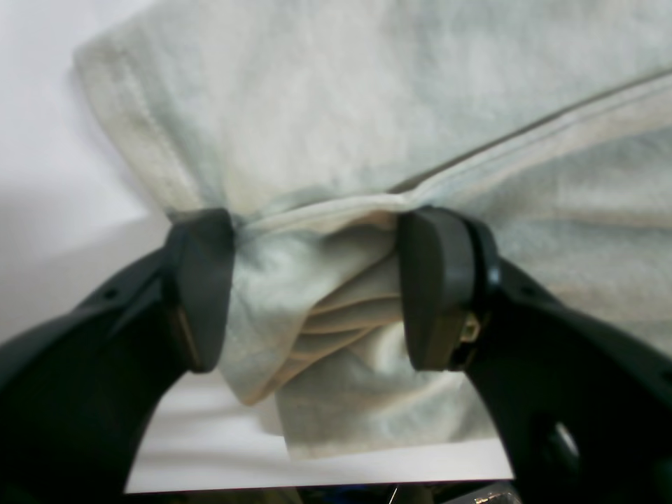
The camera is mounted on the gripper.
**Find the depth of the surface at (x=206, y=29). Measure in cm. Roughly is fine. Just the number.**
12

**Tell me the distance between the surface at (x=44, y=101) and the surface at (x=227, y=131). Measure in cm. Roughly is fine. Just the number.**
9

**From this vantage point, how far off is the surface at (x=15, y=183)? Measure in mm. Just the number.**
169

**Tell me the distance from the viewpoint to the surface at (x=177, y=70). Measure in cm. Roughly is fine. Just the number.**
12

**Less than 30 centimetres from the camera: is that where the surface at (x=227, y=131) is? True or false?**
True

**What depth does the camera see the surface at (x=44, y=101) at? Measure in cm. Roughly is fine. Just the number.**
15

